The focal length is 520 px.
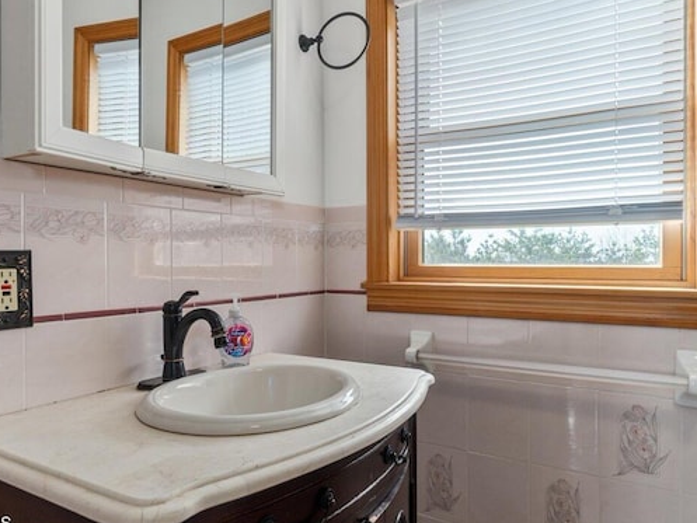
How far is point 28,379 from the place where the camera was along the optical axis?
3.17ft

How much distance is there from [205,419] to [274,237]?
85 centimetres

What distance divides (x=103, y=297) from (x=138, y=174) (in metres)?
0.28

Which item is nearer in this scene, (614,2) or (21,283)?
(21,283)

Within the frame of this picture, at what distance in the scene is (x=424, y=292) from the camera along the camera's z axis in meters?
1.67

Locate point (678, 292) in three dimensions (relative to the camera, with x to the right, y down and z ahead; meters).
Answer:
(0.81, 0.08, 1.33)

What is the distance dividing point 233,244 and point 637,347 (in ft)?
3.64

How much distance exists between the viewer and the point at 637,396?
4.60 ft

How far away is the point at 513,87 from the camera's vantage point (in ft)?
5.22

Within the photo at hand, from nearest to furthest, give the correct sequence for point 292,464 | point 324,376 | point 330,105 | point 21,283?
point 292,464 < point 21,283 < point 324,376 < point 330,105

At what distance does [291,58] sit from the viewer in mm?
1708

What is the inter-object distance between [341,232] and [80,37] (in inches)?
41.7

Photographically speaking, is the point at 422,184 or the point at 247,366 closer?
the point at 247,366

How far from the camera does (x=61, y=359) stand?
3.36 feet

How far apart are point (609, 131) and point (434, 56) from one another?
0.59 m

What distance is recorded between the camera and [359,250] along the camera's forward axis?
1811 mm

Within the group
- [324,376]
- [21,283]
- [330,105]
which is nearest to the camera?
[21,283]

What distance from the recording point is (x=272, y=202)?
162 cm

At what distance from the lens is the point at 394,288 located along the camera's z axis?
1723 mm

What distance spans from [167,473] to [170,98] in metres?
0.86

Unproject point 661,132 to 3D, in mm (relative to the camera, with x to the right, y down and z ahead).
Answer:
(817, -339, 1406)

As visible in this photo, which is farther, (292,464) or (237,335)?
(237,335)

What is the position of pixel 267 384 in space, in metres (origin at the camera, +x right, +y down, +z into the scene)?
(-0.21, 0.31, 1.31)
